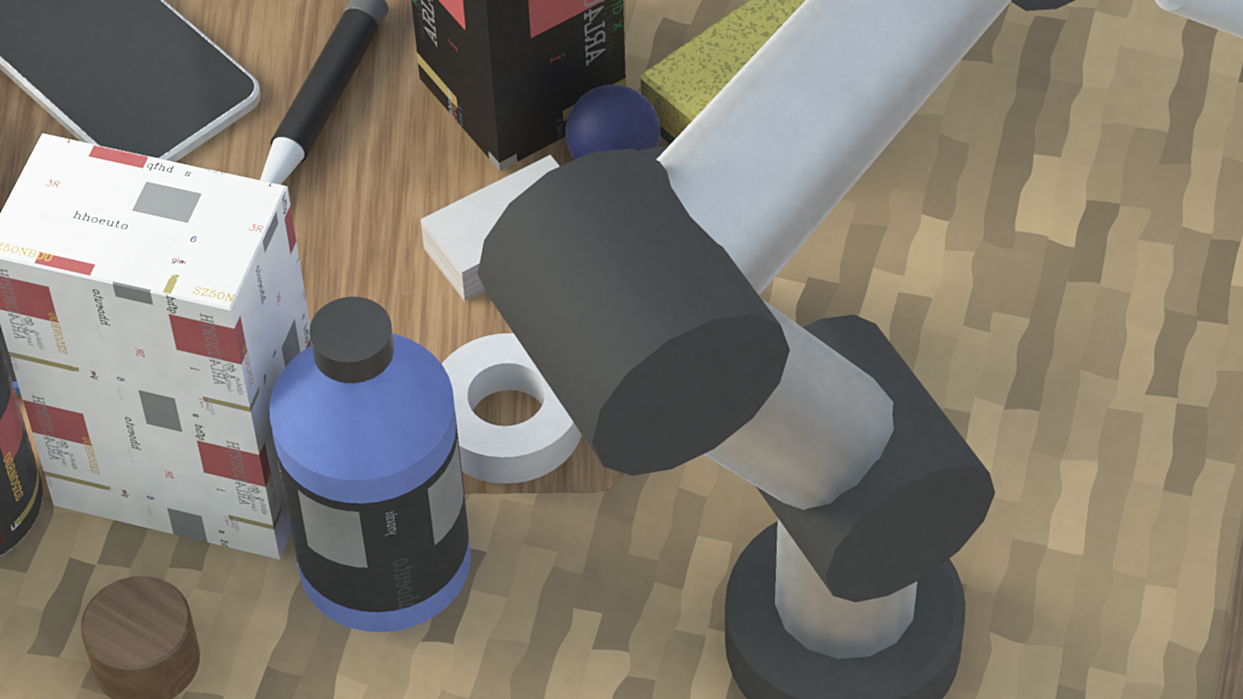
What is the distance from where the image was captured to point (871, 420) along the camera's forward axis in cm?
110.3

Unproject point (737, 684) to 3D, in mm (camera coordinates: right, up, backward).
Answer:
(45, -130, -1243)

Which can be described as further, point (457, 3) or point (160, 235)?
point (457, 3)

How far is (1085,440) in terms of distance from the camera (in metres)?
1.314

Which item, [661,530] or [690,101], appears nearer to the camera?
[661,530]

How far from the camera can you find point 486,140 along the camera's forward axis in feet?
4.594

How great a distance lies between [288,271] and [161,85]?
247mm

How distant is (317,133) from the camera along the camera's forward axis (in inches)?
55.47

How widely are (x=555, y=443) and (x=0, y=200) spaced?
28.6 cm

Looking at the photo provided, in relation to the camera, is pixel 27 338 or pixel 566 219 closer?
pixel 566 219

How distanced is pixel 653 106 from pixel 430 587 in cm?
25.7

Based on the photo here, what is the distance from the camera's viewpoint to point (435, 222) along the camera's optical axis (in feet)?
4.475

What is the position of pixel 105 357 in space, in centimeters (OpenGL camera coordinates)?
(-19.4, -0.3, -120.3)

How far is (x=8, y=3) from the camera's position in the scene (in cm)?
146.1

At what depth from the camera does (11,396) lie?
49.01 inches

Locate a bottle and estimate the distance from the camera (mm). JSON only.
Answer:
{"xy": [371, 471], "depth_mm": 1179}

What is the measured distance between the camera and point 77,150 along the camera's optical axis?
1199 millimetres

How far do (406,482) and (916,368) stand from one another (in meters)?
0.255
